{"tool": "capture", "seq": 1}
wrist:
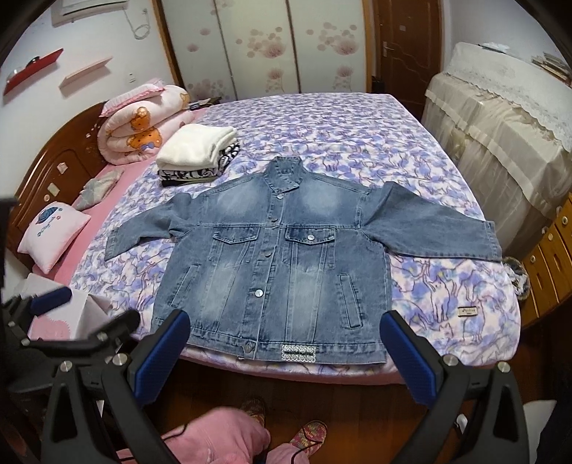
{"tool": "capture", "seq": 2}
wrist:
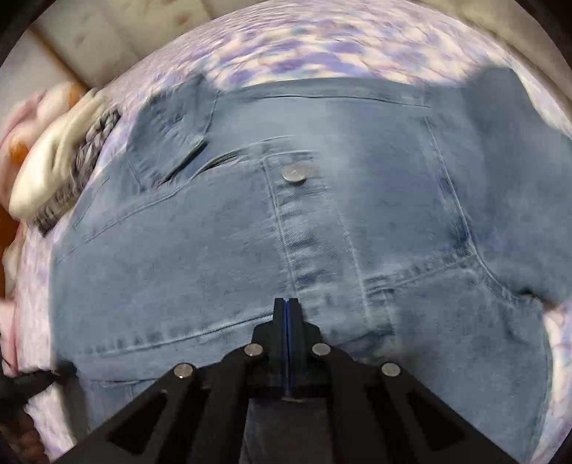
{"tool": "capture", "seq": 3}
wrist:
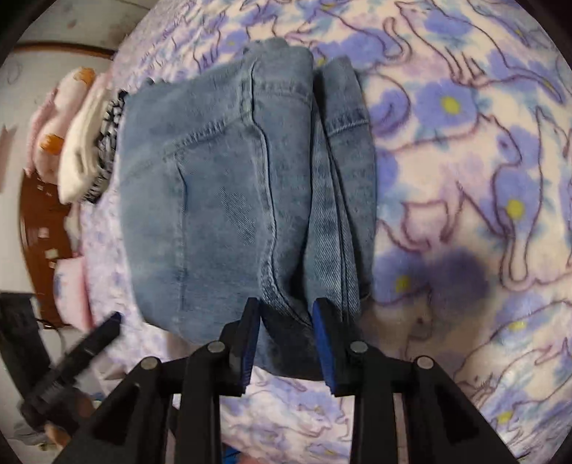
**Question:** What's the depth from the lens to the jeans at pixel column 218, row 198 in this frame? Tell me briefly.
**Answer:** Depth: 15 centimetres.

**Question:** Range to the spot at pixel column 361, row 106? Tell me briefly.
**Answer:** Depth: 11 centimetres.

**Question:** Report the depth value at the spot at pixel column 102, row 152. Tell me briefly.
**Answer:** Estimated at 37 centimetres.

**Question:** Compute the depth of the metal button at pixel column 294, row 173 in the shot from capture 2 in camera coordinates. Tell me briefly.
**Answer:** Roughly 14 centimetres from the viewpoint.

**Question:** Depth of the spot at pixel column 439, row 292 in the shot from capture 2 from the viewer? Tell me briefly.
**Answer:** Approximately 9 centimetres.

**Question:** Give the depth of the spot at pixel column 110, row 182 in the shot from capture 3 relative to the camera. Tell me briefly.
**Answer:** Somewhere near 42 centimetres.

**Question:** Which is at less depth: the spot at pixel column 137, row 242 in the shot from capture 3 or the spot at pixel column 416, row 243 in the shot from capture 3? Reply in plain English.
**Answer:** The spot at pixel column 416, row 243 in the shot from capture 3, it seems.

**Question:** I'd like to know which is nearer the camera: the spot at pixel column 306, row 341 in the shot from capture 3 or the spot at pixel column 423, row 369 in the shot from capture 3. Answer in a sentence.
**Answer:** The spot at pixel column 423, row 369 in the shot from capture 3 is the nearer one.

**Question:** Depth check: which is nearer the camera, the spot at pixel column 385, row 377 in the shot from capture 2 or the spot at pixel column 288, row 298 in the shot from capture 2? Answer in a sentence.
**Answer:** That would be the spot at pixel column 385, row 377 in the shot from capture 2.

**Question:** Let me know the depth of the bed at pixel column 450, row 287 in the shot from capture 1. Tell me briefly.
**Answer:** It's about 37 centimetres away.

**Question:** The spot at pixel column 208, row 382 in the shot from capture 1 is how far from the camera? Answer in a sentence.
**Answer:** The spot at pixel column 208, row 382 in the shot from capture 1 sits about 74 centimetres away.

